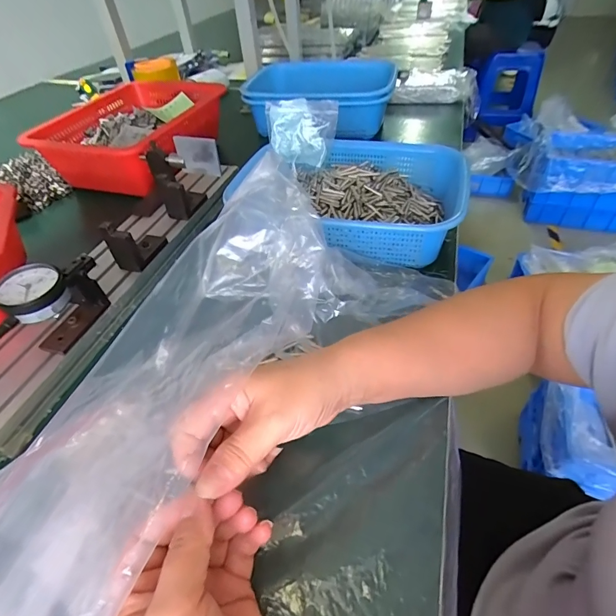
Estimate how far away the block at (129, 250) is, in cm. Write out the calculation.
Endpoints: (99, 227), (167, 244)
Actual span ≈ 8.2 cm
Span in the image = √((167 - 99)² + (244 - 227)²) = 70 px
Focal length ≈ 380 px
Distance from the camera = focal length · actual span / span in the image = 380 · 8.2 / 70 = 44.5 cm
